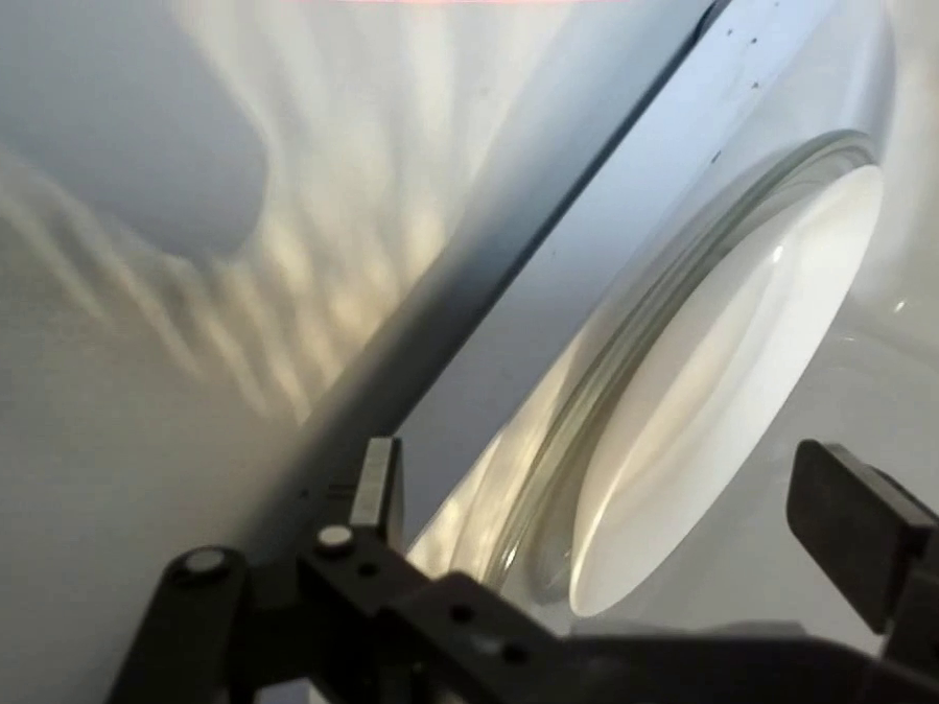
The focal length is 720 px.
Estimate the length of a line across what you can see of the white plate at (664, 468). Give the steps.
Real size: about 17.8 cm
Opposite edges: (569, 597), (854, 169)
Apparent size = sqrt((854 - 569)^2 + (597 - 169)^2) = 514 px
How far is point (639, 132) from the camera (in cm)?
22.0
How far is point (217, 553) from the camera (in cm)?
11.0
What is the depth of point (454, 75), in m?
0.175
